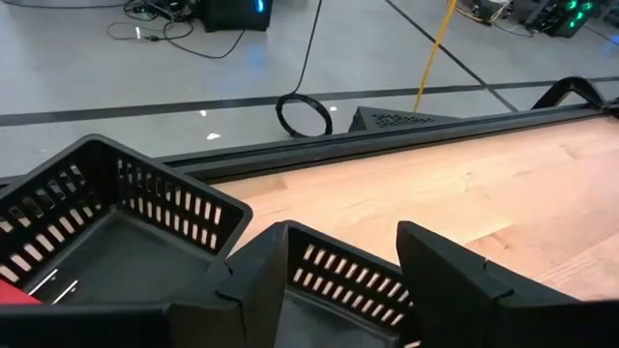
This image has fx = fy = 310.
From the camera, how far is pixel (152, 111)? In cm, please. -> approx. 145.8 centimetres
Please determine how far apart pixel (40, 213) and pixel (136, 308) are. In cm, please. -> approx. 18.7 centimetres
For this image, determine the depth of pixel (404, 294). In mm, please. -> approx. 185 millimetres
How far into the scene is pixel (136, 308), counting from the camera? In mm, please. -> approx. 35 millimetres
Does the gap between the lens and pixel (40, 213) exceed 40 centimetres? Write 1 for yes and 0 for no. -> 0
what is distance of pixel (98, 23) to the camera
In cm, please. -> approx. 182.6 centimetres
